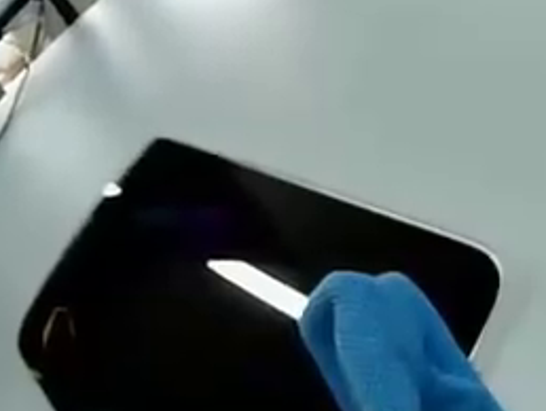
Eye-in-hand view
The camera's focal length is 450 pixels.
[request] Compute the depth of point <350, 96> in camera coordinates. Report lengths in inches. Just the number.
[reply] 9.2
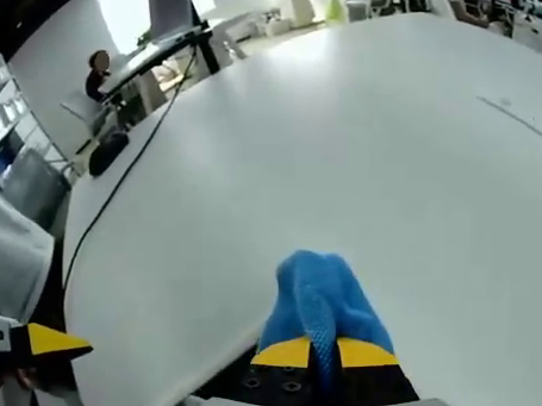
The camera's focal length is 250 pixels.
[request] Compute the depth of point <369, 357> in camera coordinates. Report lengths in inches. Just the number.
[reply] 3.0
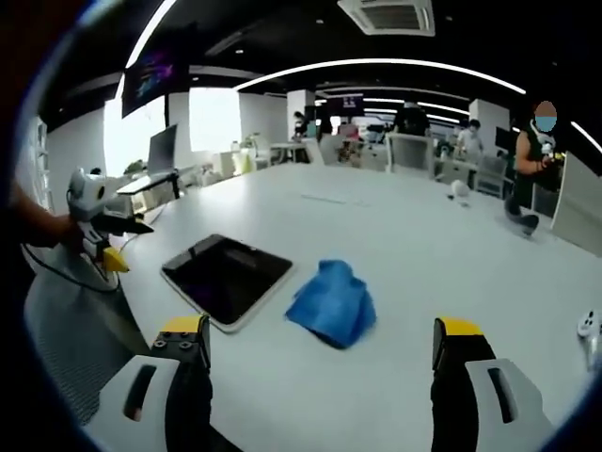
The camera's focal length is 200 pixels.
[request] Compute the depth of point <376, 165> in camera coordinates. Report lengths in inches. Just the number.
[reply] 102.5
